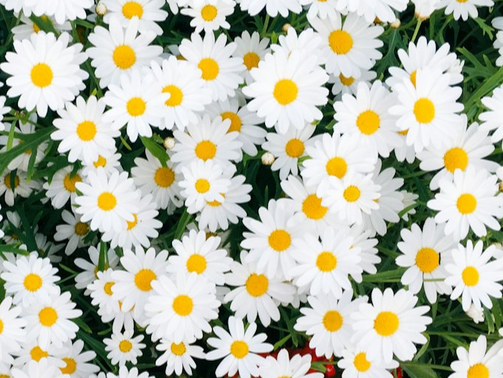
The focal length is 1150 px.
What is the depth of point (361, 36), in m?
0.806
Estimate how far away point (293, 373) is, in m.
0.847
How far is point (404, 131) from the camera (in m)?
0.800
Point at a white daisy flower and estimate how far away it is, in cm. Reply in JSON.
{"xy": [45, 72], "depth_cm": 80.5}
